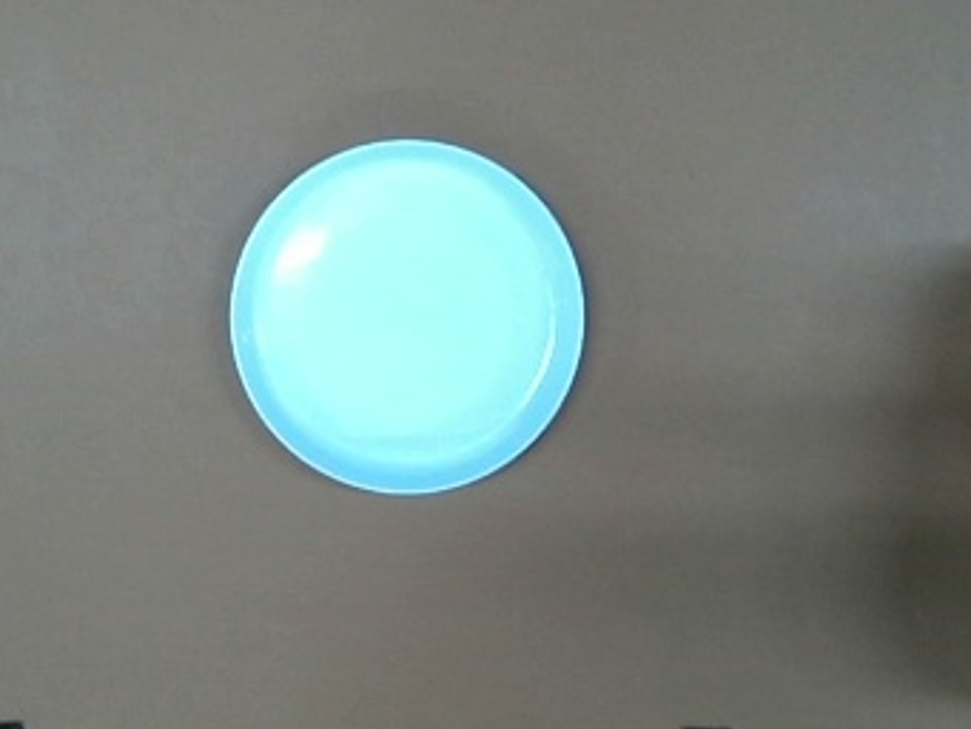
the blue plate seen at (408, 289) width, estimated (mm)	186
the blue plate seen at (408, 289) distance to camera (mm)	593
